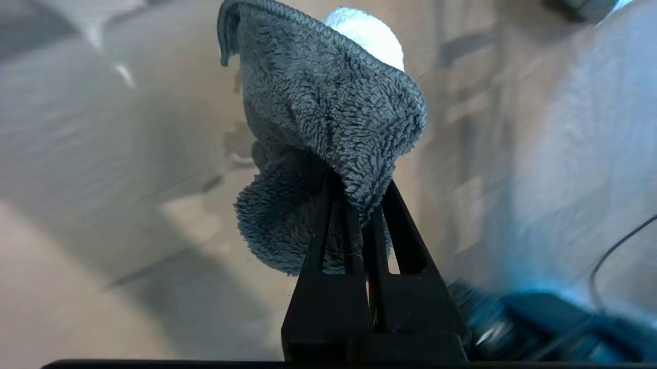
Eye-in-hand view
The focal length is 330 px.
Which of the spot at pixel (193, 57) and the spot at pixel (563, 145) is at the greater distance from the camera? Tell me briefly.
It would be the spot at pixel (563, 145).
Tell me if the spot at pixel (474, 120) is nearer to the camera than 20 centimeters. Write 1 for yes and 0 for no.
0
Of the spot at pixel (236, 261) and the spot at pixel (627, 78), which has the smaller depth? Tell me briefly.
The spot at pixel (236, 261).
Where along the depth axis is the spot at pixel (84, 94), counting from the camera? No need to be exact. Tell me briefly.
Approximately 28 centimeters.
